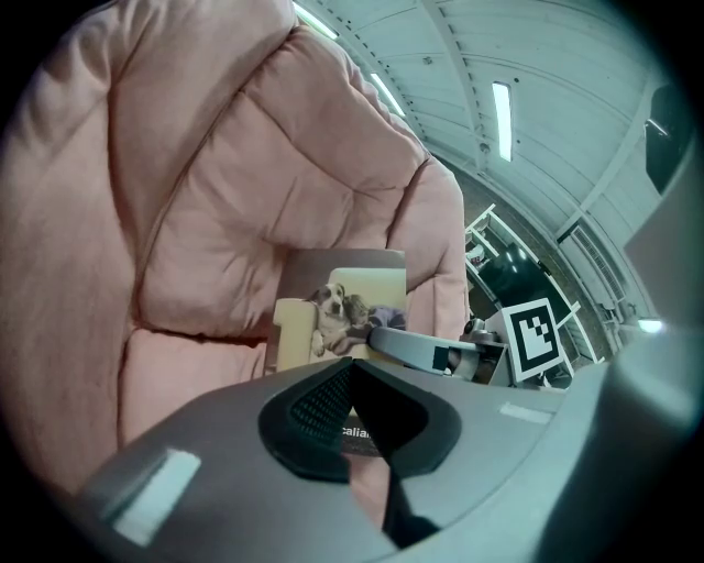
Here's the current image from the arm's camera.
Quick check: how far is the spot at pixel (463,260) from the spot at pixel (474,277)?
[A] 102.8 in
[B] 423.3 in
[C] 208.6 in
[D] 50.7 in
[A]

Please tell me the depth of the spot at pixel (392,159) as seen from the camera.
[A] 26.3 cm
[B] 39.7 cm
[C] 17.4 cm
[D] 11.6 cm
[A]

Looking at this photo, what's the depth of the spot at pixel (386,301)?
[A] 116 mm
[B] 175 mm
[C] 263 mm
[B]

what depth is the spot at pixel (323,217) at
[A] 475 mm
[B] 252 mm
[B]

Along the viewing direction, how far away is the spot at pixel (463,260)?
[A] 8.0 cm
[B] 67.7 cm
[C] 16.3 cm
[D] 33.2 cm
[D]

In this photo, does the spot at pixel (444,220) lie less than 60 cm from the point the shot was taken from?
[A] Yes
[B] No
[A]

